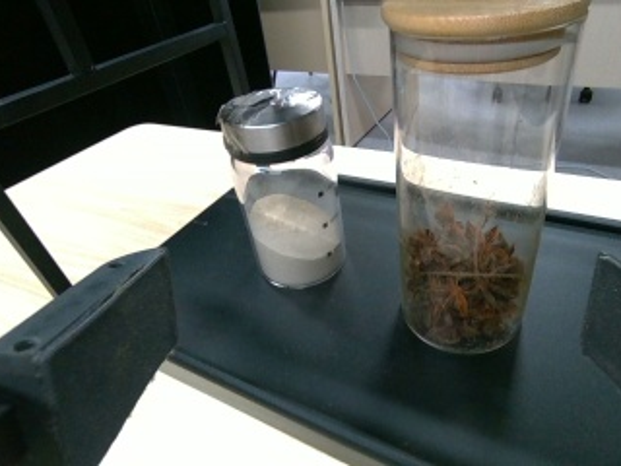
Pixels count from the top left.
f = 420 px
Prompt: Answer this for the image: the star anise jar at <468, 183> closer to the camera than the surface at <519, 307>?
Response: yes

